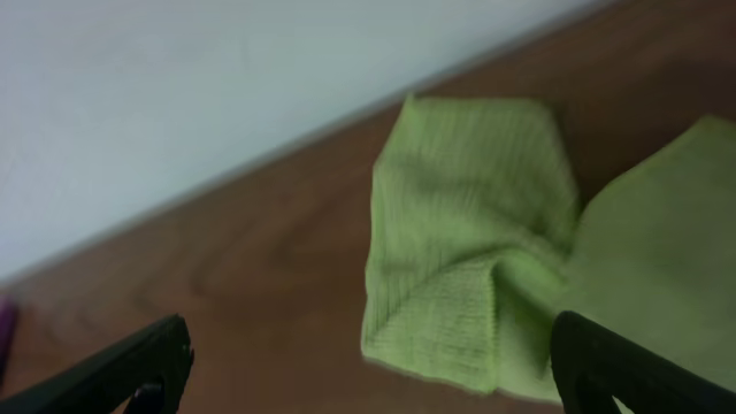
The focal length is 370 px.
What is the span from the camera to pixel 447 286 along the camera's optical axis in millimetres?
235

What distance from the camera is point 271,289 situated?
12.14 inches

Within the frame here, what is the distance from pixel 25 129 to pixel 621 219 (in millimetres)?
472

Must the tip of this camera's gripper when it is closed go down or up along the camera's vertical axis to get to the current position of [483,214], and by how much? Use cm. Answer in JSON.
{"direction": "up", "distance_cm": 2.9}

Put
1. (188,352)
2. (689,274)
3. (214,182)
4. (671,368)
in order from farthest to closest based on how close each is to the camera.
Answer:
(214,182), (689,274), (188,352), (671,368)

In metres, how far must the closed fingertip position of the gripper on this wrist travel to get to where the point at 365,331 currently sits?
0.168

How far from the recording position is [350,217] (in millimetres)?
290

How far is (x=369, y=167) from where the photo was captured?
0.297m

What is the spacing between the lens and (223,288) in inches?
13.25

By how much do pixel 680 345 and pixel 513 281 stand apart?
7.7cm

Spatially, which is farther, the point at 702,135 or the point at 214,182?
the point at 214,182

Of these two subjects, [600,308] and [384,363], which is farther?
[384,363]

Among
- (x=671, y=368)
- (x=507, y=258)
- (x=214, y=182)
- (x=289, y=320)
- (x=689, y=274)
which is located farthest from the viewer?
(x=214, y=182)

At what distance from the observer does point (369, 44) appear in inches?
11.21

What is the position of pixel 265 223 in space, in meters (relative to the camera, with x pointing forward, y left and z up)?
(0.336, 0.090, -0.016)

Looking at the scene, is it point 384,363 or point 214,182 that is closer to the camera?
point 384,363

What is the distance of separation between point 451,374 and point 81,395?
198 millimetres

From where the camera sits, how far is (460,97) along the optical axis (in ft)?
0.901

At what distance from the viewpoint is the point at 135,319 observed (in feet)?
1.278

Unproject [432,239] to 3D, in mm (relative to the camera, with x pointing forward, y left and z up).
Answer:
(250, -46, -23)

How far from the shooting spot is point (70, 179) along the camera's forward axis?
40.9 cm

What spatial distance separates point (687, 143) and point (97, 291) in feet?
1.859

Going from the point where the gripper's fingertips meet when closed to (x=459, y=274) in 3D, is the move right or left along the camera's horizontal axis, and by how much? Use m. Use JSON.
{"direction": "right", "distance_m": 0.060}

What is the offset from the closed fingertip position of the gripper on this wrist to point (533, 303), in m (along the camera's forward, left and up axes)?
(0.114, -0.095, -0.020)

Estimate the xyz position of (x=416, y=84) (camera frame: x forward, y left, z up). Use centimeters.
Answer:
(29.8, -4.2, 9.7)

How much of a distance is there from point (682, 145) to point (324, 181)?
23.5 cm
